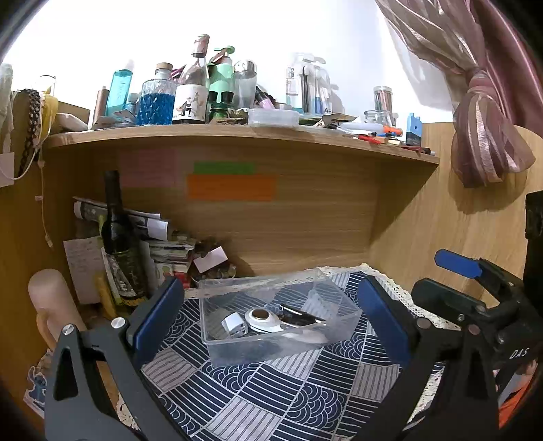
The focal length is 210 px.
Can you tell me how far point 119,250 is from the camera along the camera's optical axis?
0.276m

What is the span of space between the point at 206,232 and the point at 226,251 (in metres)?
0.070

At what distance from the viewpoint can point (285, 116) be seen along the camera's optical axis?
0.237 metres

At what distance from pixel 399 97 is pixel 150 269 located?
2.538 feet

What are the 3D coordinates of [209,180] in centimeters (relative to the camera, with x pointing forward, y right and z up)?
(46.3, -14.2, 9.2)

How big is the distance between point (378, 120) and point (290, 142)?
0.828 ft

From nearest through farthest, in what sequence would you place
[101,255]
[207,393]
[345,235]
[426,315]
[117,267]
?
[207,393] < [117,267] < [101,255] < [426,315] < [345,235]

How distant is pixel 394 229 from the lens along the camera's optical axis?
1.636 ft

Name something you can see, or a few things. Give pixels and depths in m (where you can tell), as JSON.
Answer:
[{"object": "white rotary cutter", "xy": [268, 321], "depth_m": 0.335}, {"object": "blue patterned cloth", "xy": [257, 384], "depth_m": 0.238}, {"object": "small white block", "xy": [234, 326], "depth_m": 0.317}, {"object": "pale cylinder", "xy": [49, 298]}, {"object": "dark wine bottle", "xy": [121, 244], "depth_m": 0.279}, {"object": "clear plastic bin", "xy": [343, 328]}]

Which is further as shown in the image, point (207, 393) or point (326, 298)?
point (326, 298)

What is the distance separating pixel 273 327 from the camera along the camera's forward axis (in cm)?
33.2

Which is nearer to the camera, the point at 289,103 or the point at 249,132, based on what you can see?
the point at 249,132

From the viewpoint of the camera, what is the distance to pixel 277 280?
0.427m

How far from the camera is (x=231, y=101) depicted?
32.2 cm

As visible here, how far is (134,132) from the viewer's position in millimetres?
215

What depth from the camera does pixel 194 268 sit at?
438 millimetres

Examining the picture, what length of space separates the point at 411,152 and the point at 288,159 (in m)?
0.282

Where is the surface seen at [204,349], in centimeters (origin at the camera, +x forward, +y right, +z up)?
(28.9, -11.0, -21.4)
